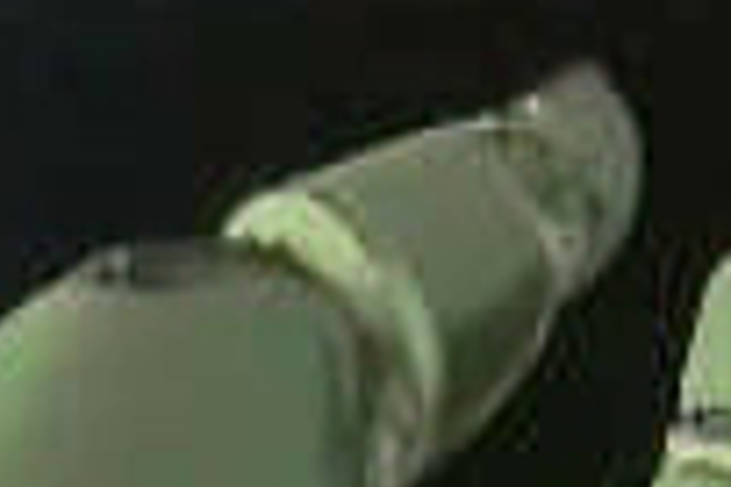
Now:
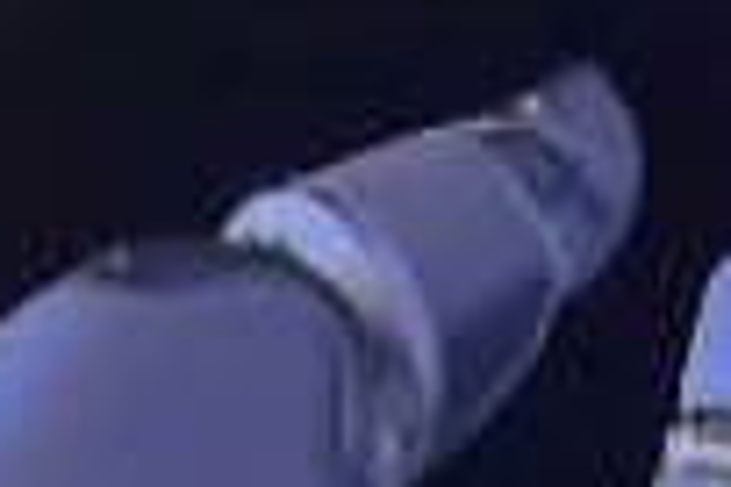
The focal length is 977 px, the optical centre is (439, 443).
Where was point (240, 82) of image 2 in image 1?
[294, 37]
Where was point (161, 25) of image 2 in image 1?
out of view
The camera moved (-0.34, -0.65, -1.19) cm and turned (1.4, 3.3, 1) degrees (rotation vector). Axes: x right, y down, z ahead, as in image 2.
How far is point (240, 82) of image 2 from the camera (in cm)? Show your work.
In image 1: (294, 37)
Lens distortion: too large to triangulate
Estimated depth ≈ 84.3 cm
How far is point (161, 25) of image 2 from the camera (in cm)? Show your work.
In image 1: out of view, so can't triangulate
Estimated depth ≈ 90.6 cm
